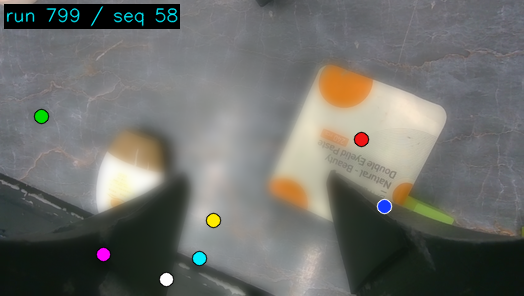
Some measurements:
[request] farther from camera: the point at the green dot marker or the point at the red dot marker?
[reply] the point at the green dot marker
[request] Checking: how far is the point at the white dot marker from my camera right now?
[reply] 11 cm
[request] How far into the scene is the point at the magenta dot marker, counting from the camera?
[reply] 7 cm
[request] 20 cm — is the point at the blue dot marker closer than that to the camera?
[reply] yes
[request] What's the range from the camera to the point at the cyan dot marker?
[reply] 24 cm
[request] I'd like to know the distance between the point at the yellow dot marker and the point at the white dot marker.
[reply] 13 cm
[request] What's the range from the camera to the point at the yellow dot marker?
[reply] 24 cm
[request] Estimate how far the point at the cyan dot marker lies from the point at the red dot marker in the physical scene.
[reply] 18 cm
